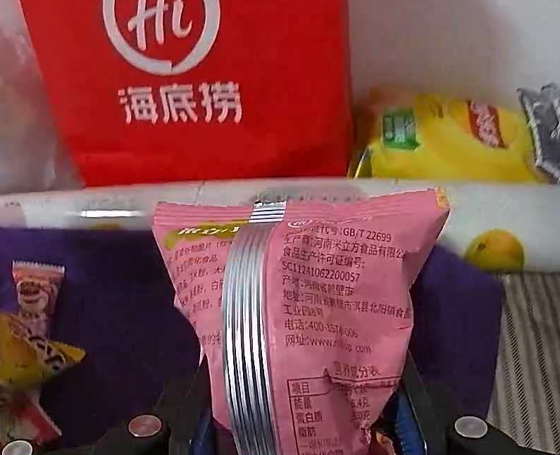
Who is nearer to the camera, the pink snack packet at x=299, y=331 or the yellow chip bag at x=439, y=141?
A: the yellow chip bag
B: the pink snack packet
B: the pink snack packet
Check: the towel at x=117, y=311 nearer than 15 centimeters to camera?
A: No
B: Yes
A: No
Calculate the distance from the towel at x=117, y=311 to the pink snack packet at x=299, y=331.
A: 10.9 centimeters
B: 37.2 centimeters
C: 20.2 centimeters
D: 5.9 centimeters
C: 20.2 centimeters
